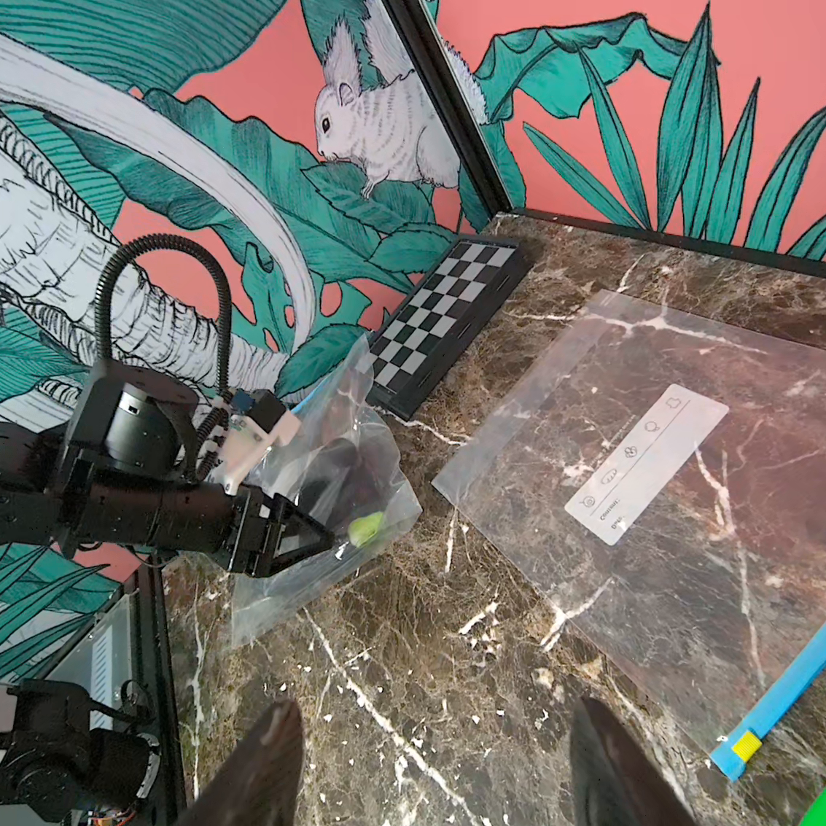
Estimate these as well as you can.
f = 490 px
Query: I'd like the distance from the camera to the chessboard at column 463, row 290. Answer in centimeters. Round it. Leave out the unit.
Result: 61
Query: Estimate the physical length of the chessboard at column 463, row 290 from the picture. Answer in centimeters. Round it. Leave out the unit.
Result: 25
